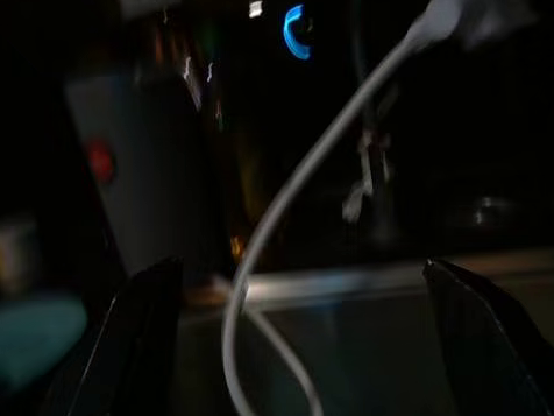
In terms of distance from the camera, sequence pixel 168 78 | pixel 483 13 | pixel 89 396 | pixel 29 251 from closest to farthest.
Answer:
pixel 89 396 → pixel 483 13 → pixel 168 78 → pixel 29 251

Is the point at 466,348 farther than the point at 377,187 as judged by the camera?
No

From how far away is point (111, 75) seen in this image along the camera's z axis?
44.3 cm

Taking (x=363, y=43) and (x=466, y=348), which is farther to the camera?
(x=363, y=43)

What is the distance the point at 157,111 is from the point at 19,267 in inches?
13.20

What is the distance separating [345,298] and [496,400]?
1.355ft

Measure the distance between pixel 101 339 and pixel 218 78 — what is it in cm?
46.0

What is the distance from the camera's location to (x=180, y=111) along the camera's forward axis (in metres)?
0.479

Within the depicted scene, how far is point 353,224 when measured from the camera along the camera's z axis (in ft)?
1.885

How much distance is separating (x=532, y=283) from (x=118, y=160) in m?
0.413

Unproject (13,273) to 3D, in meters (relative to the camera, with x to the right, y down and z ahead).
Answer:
(-0.356, 0.087, 0.626)

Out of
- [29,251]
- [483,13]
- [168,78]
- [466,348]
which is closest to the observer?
[466,348]

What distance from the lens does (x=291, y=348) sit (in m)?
0.501

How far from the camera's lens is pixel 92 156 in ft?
1.551

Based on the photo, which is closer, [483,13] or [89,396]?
[89,396]

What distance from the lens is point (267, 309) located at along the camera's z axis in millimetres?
507

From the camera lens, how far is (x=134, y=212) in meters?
0.481

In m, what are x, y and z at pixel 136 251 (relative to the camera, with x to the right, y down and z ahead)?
(-0.150, 0.045, 0.498)

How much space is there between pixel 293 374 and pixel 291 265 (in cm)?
11.8

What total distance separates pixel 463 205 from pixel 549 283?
5.09 inches

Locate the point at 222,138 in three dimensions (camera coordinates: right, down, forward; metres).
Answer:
(-0.059, -0.077, 0.509)

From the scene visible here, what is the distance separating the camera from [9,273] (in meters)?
0.624

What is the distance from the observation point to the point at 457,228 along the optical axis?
51.1 cm
